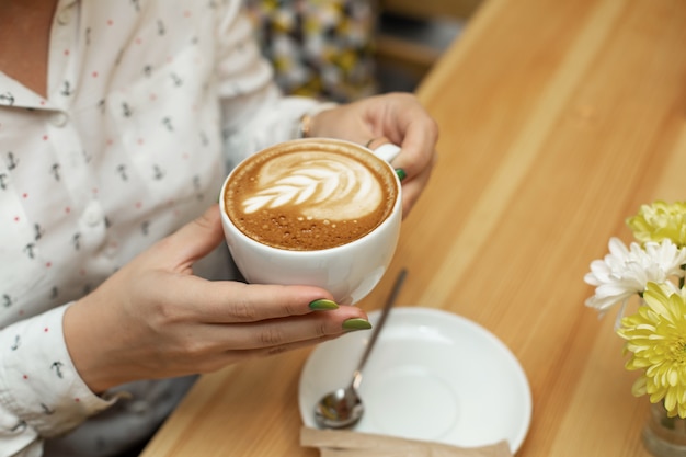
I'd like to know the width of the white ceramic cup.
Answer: Just about 9.5 cm.
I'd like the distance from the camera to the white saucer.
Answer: Its depth is about 75.6 cm.
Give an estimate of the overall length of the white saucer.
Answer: close to 15.3 cm
